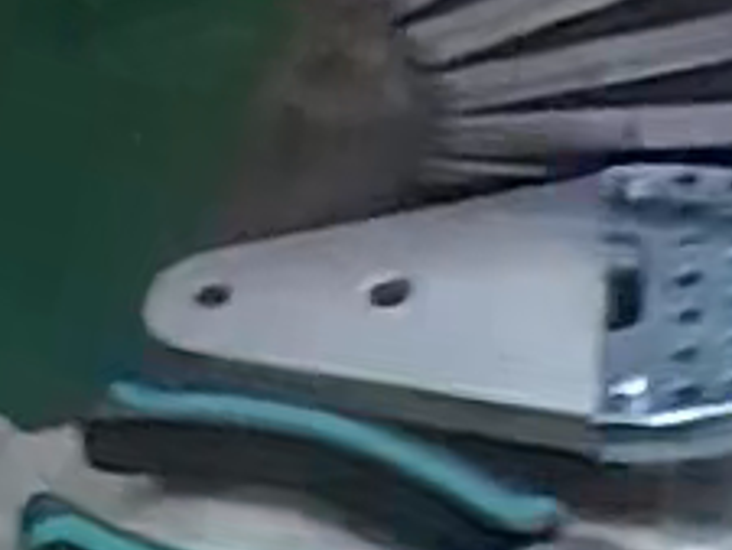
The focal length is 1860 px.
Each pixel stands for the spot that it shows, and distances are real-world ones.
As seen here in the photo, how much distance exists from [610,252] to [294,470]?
78 mm

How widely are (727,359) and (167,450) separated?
0.350 feet

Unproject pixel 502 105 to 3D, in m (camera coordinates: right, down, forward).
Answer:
(0.029, -0.036, 0.392)

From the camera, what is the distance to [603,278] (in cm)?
37.2

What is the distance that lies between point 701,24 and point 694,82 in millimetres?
14

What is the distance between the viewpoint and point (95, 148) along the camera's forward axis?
171.6 centimetres

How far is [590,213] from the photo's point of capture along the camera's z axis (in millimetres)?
385

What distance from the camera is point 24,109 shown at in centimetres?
174.5

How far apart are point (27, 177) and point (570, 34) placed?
1.391m

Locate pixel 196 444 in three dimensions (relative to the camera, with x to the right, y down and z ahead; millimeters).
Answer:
(-32, 32, 356)

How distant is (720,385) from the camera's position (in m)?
0.341

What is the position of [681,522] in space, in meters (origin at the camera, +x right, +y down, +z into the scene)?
(0.057, 0.045, 0.345)

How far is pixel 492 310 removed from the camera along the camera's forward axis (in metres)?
0.365

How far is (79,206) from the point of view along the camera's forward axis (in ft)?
5.617

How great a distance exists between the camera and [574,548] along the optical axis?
327 mm

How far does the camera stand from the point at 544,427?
346 millimetres

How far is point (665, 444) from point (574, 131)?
0.263ft

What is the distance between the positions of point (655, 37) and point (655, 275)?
0.047 meters
